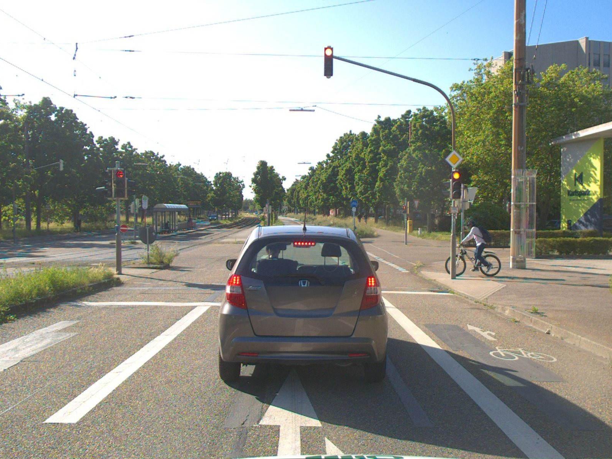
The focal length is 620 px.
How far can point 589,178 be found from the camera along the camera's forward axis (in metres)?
49.2

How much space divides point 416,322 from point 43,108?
220ft

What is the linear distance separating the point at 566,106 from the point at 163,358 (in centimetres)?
5049

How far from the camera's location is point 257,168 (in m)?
56.9

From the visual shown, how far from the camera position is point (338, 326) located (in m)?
5.68

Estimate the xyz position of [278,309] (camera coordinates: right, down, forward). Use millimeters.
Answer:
(-249, 689, 5618)

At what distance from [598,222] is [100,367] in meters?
48.7

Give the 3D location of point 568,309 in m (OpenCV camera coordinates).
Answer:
(4.76, 1.38, 11.06)

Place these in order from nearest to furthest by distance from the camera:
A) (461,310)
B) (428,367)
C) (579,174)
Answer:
(428,367)
(461,310)
(579,174)

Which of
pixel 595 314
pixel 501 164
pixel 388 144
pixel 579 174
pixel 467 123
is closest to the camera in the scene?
pixel 595 314

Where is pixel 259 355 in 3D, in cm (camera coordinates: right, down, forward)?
(-41, 108, 554)

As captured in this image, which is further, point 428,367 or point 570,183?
point 570,183

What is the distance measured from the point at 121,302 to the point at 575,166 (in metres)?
46.7

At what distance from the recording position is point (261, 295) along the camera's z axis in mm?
5686

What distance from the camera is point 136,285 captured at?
52.0ft

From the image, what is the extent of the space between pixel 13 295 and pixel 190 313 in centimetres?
304

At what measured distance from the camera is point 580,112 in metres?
50.6

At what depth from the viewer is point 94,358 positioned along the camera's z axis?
7.22 meters

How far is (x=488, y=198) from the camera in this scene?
62.2 meters

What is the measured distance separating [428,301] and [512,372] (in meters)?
6.42

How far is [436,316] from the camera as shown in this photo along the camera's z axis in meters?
10.9

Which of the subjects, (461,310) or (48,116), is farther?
(48,116)

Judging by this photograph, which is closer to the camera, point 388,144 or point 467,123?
point 467,123
